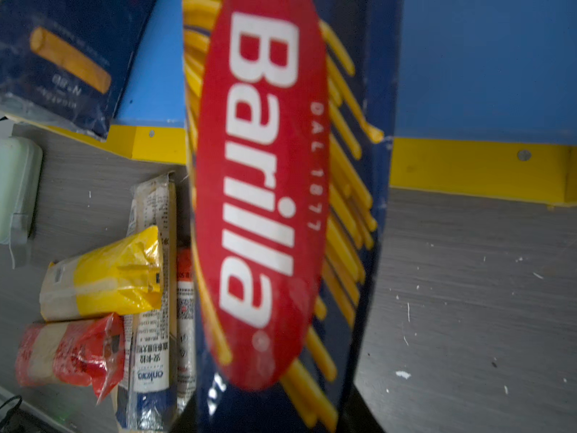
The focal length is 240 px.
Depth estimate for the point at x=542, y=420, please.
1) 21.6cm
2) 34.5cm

1) 21.6cm

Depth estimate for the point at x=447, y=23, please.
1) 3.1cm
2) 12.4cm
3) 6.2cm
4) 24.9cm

2) 12.4cm

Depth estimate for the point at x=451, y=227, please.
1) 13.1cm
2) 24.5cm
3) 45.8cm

2) 24.5cm

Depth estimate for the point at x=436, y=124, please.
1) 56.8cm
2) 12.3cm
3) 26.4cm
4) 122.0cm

2) 12.3cm

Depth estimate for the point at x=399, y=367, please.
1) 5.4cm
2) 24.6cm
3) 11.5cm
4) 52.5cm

2) 24.6cm

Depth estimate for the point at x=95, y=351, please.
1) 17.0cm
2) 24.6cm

2) 24.6cm

